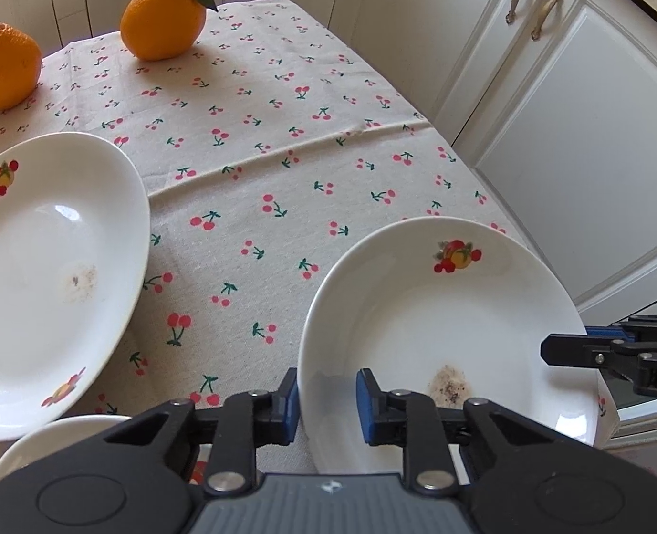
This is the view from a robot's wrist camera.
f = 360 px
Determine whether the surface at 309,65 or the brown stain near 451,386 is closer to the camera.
brown stain near 451,386
